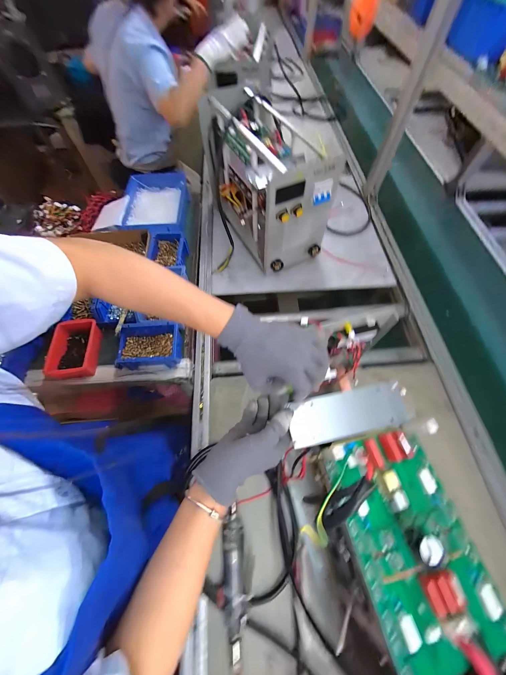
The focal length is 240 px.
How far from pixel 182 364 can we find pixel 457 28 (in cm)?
104.9

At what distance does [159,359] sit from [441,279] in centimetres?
96.4

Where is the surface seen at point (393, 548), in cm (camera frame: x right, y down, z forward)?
(15.8, 23.8, 27.6)

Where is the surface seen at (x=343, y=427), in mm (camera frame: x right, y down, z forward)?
(129, 129, 350)

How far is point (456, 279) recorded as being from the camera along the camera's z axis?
0.878 meters

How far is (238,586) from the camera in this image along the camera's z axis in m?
0.423

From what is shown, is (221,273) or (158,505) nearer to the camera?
(158,505)

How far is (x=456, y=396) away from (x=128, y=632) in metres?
0.760

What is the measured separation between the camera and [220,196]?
84.7 centimetres

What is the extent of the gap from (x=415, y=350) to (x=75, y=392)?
2.973 feet

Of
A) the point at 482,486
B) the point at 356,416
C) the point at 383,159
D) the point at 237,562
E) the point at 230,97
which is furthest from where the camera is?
the point at 383,159

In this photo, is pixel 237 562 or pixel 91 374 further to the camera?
pixel 91 374

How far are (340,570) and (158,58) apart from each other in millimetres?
1466

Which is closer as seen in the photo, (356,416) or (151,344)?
(356,416)

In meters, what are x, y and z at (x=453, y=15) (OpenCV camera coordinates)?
(0.457, -0.733, 0.558)

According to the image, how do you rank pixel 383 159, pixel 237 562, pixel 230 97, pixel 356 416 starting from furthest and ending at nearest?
pixel 383 159 > pixel 230 97 > pixel 237 562 > pixel 356 416

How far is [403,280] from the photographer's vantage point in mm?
794

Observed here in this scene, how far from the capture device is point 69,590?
0.580 feet

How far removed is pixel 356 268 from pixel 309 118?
983 millimetres

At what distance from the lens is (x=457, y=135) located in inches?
42.28

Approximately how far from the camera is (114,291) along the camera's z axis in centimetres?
30.1

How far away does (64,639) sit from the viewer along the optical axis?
0.529 feet

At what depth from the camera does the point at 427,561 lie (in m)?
0.250
